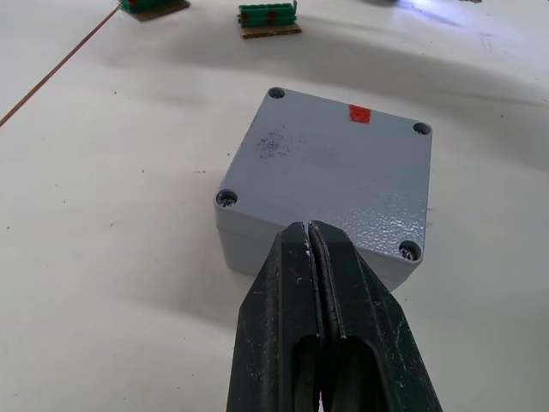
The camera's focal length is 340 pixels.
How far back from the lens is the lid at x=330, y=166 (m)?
0.130 m
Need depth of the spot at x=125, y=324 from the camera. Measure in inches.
5.9 in
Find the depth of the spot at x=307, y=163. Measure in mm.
131 mm
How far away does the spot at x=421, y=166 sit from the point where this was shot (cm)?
13.4 cm
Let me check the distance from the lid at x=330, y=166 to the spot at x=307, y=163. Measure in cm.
0.9 cm
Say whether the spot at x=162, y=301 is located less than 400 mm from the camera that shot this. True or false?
True
